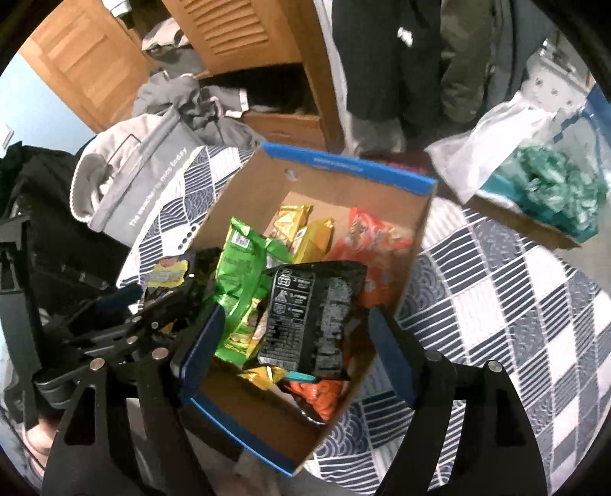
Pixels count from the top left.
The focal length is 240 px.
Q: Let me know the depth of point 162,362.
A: 6.9 centimetres
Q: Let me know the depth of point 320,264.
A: 19.2 centimetres
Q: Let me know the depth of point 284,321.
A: 17.5 centimetres
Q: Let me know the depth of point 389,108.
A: 39.5 centimetres
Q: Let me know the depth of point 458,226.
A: 25.8 centimetres
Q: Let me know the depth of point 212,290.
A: 20.1 centimetres
